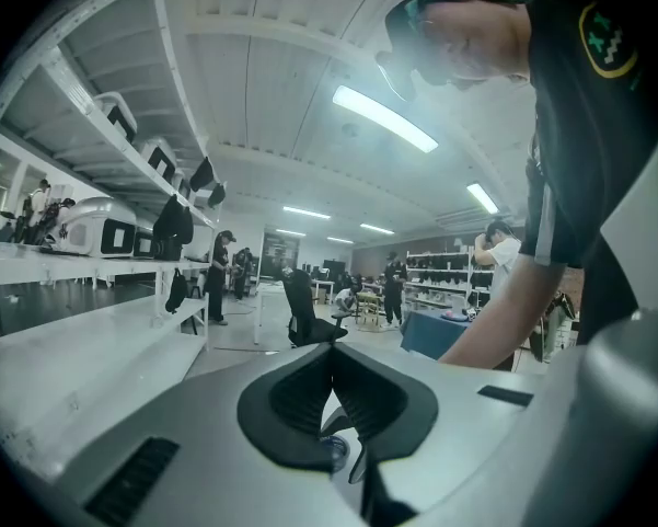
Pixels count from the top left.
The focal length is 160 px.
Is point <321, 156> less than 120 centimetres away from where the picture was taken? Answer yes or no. no
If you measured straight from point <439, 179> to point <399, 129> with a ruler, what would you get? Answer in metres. Somewhere around 1.641 metres.
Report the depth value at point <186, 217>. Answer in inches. Close to 33.4 inches.
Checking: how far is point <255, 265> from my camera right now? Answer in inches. About 184.6 inches.
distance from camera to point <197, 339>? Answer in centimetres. Its depth is about 146.5 centimetres.
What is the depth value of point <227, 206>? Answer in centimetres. I'd estimate 439.7 centimetres.
